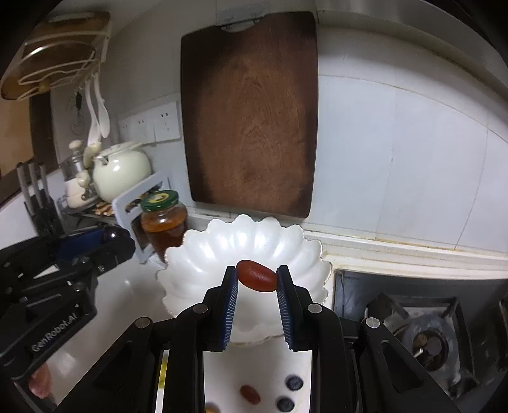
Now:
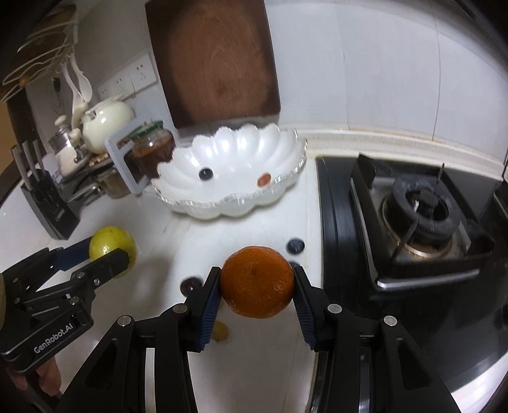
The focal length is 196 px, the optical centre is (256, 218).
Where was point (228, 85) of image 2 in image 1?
[258, 172]
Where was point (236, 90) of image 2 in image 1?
[265, 180]
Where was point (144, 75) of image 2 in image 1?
[168, 127]
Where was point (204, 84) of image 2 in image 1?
[231, 163]
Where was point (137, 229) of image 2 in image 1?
[137, 309]
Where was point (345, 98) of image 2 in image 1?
[381, 207]
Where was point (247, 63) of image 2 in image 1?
[284, 151]
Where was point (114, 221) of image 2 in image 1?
[113, 284]
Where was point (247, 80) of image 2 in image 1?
[281, 172]
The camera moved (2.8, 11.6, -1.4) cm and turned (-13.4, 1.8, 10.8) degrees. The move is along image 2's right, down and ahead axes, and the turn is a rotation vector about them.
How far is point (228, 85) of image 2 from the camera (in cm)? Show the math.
In image 1: (258, 172)
Lens distortion: too large to triangulate
Estimated depth ~ 33.7 cm
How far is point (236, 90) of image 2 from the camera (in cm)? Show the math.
In image 1: (265, 180)
Lens distortion: too large to triangulate
Estimated depth ~ 34.2 cm
